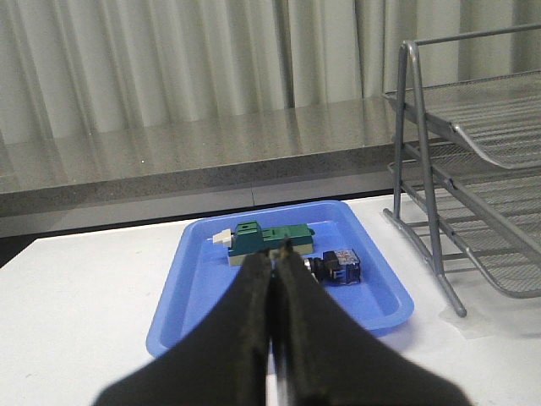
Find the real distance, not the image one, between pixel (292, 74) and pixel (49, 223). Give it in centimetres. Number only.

73.7

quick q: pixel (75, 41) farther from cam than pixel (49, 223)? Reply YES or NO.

YES

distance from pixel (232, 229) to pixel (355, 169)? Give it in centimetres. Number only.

23.9

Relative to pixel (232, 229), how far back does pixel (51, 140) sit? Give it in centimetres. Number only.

52.6

